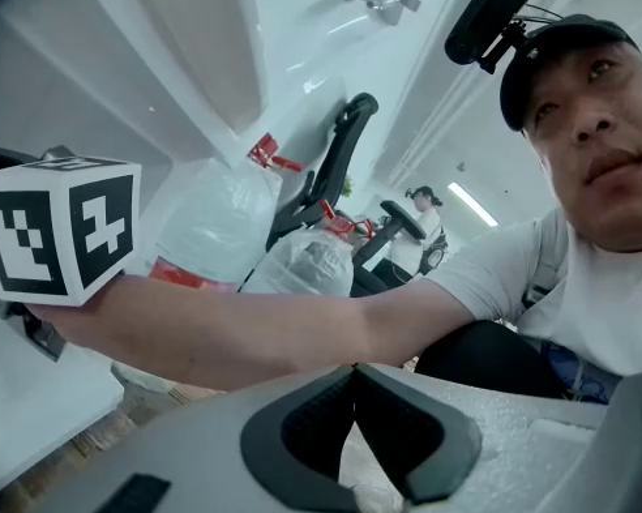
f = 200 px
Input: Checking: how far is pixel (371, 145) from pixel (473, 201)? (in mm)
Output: 2364 mm
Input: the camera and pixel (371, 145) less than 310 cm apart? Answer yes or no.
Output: yes
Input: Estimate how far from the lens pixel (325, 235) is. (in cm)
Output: 49.4 cm
